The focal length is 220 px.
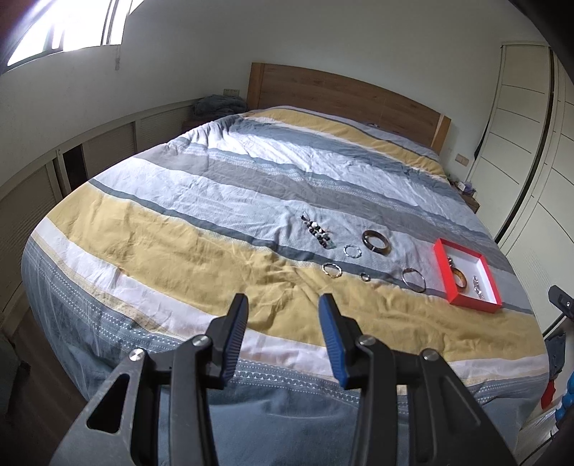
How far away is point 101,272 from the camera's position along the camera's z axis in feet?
0.95

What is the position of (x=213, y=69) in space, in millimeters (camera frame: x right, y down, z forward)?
(-675, -1651, 1561)

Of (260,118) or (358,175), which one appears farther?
(260,118)

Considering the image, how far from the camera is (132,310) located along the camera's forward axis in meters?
0.26

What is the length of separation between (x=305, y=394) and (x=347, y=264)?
0.28 m

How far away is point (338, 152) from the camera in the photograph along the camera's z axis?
104.7cm

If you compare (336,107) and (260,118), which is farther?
(336,107)

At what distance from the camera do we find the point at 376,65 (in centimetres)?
130.6

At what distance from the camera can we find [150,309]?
0.912 feet

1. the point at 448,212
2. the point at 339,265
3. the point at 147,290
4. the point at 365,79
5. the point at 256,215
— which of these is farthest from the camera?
the point at 365,79

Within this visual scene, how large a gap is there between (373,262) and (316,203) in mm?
233

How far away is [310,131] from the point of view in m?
1.31

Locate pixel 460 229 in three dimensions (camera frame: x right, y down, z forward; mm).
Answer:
(735, -51, 700)

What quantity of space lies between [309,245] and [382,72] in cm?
187.0

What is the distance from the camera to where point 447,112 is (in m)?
1.35

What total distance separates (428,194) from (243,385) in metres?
1.13

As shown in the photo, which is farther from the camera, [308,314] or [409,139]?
[409,139]

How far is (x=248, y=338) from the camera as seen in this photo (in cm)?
28.7

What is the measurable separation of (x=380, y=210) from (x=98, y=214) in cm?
79.5

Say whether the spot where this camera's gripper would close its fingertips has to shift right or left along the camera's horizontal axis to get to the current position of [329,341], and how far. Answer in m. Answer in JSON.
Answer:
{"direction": "right", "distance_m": 0.020}

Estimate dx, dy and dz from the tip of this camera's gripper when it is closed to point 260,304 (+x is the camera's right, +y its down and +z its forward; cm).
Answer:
(-3.6, 6.4, 20.3)

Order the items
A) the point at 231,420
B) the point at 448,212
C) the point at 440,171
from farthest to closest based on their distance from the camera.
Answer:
the point at 440,171
the point at 448,212
the point at 231,420

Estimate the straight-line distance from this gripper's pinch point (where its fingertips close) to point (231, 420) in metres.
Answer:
0.19

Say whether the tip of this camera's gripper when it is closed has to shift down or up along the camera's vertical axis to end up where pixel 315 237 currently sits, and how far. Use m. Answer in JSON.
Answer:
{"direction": "up", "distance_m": 0.044}

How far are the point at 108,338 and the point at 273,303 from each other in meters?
0.26

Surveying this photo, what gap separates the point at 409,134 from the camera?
1567 mm

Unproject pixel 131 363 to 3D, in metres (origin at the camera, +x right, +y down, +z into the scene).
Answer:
(-0.060, 0.048, 0.061)
